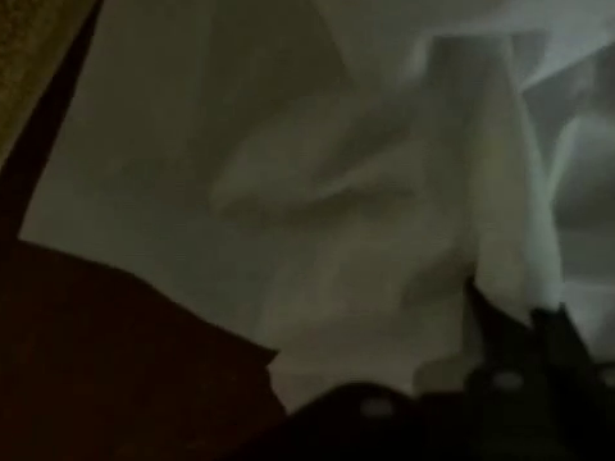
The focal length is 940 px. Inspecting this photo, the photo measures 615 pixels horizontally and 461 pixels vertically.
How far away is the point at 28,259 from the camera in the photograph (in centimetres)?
25.8

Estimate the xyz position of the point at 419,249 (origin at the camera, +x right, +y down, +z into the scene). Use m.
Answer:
(0.020, 0.003, 0.164)

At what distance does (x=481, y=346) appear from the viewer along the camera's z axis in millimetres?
147

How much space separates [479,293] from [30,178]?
0.437 ft

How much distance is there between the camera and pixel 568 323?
14.6 cm

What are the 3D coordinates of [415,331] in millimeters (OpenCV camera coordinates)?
(19, 18, 167)

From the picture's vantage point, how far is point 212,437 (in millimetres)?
279

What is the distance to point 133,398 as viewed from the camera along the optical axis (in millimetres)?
278

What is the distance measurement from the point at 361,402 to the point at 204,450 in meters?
0.173

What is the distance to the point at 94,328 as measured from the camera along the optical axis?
26.6 centimetres

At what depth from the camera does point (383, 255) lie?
0.549 ft

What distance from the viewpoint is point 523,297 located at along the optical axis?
15.4cm

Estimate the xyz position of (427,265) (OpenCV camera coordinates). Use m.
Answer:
(0.021, 0.006, 0.164)

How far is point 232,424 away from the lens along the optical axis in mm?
274
